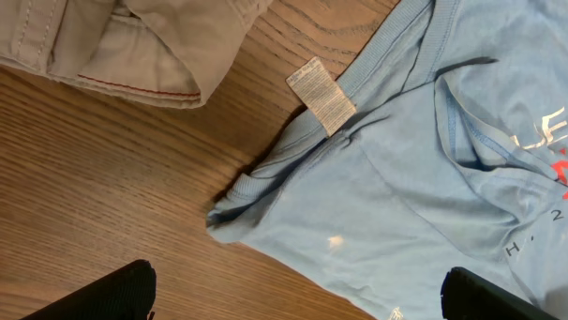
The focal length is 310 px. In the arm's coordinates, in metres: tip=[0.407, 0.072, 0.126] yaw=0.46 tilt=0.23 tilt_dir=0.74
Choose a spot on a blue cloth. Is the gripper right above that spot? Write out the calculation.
Blue cloth: at (451, 182)
Where the gripper would land: (259, 147)
Offset right in the image ~ 0.157 m
Offset up in the image ~ -0.037 m
Image right, in the arm's axes = (cos(yaw), sin(yaw)) = (cos(0.46), sin(0.46)) = (0.896, 0.444)
Image up, in the arm's axes = (-sin(yaw), cos(yaw)) = (-0.444, 0.896)
Move = offset right * image right + offset up * image up = 0.157 * (0.896, 0.444) + (-0.037) * (-0.444, 0.896) = (0.157, 0.037) m
New position = tip + move = (0.407, 0.072) + (0.157, 0.037) = (0.564, 0.109) m
Length of the move = sqrt(0.157**2 + 0.037**2) = 0.161 m
Lined up (within 0.02 m)? 0.161 >= 0.02, so no
